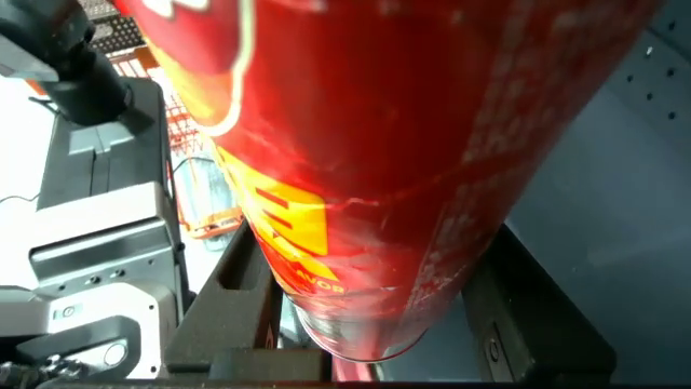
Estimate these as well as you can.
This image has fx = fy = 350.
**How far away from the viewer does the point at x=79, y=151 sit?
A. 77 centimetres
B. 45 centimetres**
B. 45 centimetres

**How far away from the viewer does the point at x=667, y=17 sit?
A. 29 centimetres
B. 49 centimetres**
A. 29 centimetres

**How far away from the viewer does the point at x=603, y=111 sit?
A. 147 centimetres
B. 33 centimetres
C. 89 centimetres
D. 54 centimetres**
B. 33 centimetres

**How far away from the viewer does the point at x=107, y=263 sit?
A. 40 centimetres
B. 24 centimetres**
A. 40 centimetres

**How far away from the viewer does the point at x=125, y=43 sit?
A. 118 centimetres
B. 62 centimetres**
B. 62 centimetres

